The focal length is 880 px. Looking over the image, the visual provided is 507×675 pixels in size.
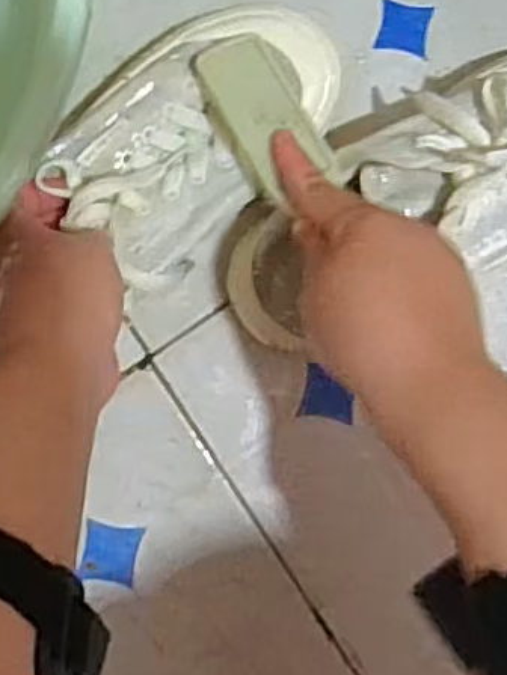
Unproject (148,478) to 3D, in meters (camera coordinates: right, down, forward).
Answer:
(-0.057, 0.073, 0.502)

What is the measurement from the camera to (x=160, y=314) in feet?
1.626

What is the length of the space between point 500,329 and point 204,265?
174 millimetres

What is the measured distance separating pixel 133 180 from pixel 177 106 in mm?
45

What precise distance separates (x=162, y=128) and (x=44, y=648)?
0.847 ft

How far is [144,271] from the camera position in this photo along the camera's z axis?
43.7 centimetres

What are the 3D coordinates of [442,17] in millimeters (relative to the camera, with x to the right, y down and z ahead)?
(113, -190, 497)

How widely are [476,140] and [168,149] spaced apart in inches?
6.22

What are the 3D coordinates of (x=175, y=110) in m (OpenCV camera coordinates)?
(-0.041, -0.119, 0.448)

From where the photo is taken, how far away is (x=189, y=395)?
501 millimetres

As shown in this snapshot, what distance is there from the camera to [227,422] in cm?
50.4

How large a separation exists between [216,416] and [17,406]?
0.183 metres

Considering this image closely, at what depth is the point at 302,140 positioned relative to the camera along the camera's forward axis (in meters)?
0.429

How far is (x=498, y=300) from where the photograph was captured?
512mm

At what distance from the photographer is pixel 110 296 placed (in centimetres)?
38.0

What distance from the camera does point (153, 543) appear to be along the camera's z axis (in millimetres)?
505

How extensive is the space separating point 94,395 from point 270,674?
22.8 centimetres

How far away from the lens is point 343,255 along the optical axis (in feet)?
1.191
